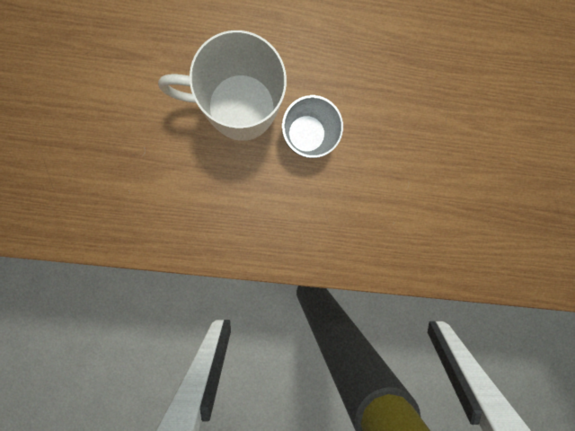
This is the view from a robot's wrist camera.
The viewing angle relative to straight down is 6 deg.
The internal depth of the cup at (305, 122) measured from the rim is 4.9 cm.
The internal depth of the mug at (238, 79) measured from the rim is 11.5 cm.
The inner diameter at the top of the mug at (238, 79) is 8.8 cm.
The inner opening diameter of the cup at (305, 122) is 6.7 cm.
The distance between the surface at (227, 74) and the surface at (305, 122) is 11.1 cm.
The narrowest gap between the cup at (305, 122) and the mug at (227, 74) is 0.9 cm.
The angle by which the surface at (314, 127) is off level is 0 deg.
